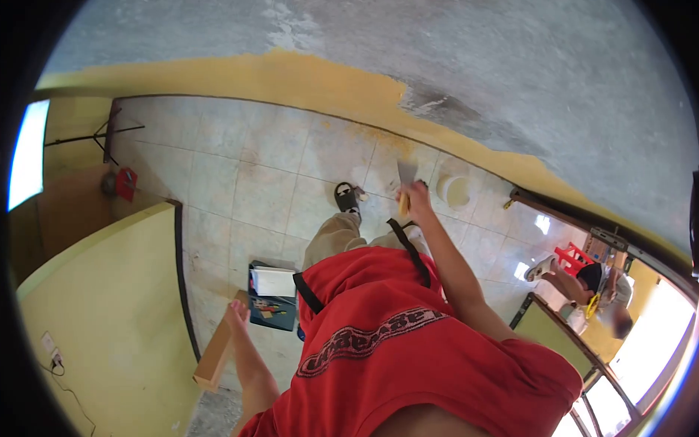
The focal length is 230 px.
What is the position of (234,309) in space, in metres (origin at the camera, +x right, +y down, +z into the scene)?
(-0.387, 0.300, 0.650)

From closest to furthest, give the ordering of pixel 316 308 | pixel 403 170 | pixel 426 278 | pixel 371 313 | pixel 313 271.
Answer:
pixel 371 313
pixel 316 308
pixel 426 278
pixel 313 271
pixel 403 170

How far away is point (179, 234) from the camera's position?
1.472 metres

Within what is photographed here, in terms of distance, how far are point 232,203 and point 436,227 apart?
135.4 centimetres

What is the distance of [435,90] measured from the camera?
0.392 meters

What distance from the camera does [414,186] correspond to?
617mm

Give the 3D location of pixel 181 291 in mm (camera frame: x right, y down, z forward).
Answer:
(-1604, 675, 1661)

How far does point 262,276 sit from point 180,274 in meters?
0.911

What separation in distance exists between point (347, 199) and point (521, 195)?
137.7 cm

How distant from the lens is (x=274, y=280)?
1519mm

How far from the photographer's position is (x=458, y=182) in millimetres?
1237

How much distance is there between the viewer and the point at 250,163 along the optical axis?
1348 millimetres

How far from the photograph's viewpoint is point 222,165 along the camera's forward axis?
4.400 ft

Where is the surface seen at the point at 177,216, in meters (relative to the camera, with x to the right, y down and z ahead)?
(-1.344, -0.020, 1.412)

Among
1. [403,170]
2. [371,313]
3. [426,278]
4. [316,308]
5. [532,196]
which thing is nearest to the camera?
[371,313]

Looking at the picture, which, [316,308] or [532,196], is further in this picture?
[532,196]

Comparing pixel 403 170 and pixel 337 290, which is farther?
pixel 403 170

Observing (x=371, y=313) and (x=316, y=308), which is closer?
(x=371, y=313)

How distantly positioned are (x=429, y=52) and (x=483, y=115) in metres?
0.259

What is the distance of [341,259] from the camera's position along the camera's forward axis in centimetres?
52.6

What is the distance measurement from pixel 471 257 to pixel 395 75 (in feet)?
4.959

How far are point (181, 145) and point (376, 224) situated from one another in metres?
1.538

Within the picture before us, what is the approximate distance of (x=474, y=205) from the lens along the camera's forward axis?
1.436m
